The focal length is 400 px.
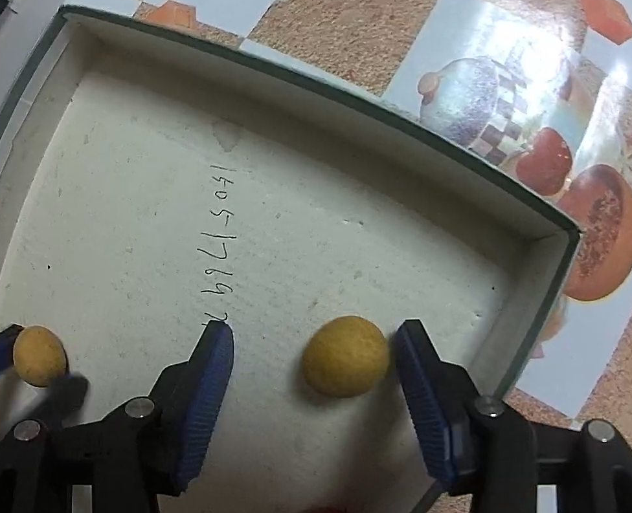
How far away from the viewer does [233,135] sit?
13.5 cm

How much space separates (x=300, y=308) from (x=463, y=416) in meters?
0.07

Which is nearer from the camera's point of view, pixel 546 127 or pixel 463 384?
pixel 463 384

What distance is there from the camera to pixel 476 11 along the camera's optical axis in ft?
0.42

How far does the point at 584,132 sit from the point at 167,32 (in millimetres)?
154

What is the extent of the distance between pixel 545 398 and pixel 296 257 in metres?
0.10

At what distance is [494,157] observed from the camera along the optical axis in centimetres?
12.7

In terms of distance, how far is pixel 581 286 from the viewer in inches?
4.75

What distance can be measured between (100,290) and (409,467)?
134mm

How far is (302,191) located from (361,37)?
2.58 inches

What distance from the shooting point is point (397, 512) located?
0.354ft

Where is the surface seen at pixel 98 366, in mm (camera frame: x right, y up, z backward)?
(-89, -47, -142)

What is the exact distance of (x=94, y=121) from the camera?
0.15 m

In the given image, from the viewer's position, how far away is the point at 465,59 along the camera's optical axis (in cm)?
12.9

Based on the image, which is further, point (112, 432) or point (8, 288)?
point (8, 288)

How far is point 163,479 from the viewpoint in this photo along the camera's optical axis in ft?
0.22

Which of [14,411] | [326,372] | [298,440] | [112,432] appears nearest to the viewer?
[112,432]

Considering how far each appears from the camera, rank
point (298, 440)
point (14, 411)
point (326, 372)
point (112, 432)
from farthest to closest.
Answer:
point (14, 411), point (298, 440), point (326, 372), point (112, 432)

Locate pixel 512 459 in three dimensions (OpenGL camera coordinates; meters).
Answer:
(0.037, -0.039, -0.061)

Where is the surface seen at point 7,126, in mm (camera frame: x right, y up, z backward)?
(-130, 52, -124)

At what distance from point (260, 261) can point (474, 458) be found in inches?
3.59

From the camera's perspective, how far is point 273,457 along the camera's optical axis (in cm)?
13.2

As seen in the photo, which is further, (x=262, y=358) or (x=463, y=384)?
(x=262, y=358)
